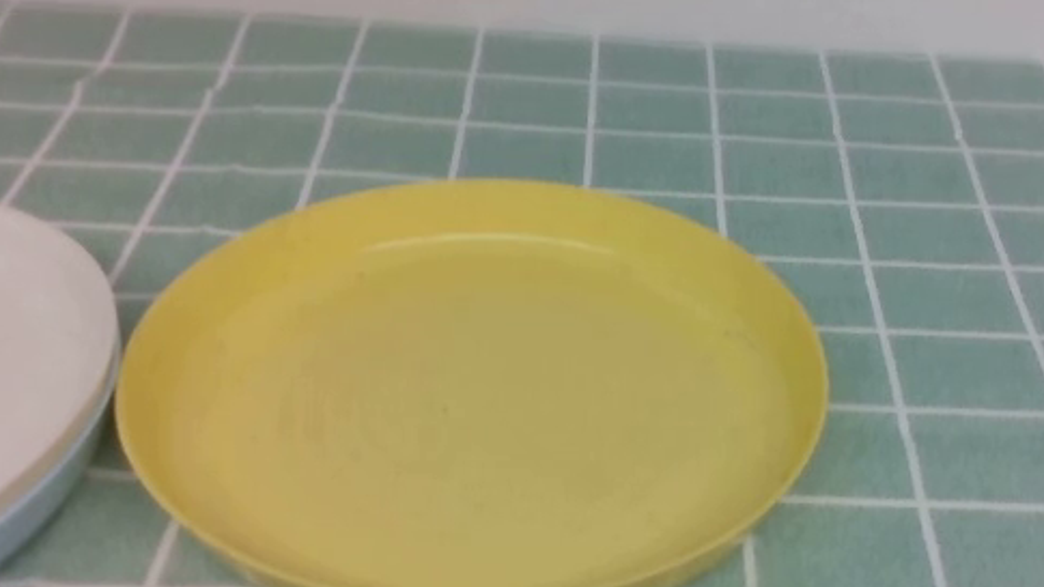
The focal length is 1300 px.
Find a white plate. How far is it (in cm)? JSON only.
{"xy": [54, 319], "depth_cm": 37.8}
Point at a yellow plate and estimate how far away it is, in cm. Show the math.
Location: (442, 405)
Opposite edges: (117, 406), (825, 406)
Size in the image = 825 - 117 = 708 px
Actual size ≈ 19.4 cm
Distance from the camera = focal length · actual size / size in the image = 1300 · 19.4 / 708 = 35.6 cm
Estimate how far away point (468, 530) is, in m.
0.345
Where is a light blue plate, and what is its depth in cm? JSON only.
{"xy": [29, 506], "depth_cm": 32.9}
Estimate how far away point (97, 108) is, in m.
0.501
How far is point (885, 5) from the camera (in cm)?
56.4
